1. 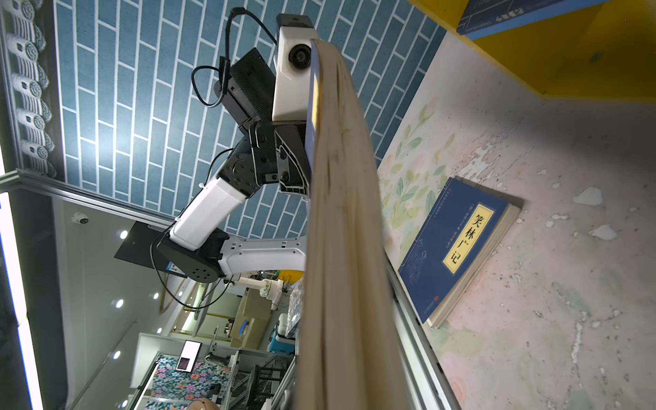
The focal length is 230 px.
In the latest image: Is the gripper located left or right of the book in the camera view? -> Left
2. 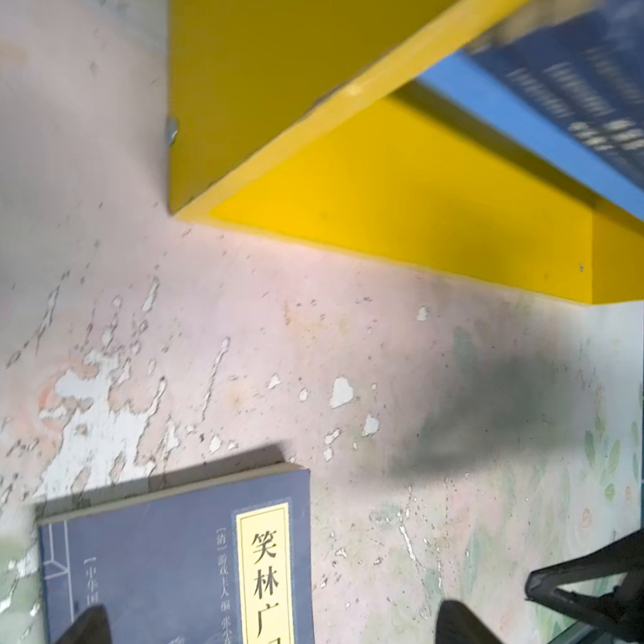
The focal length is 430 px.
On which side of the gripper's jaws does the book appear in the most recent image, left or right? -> Left
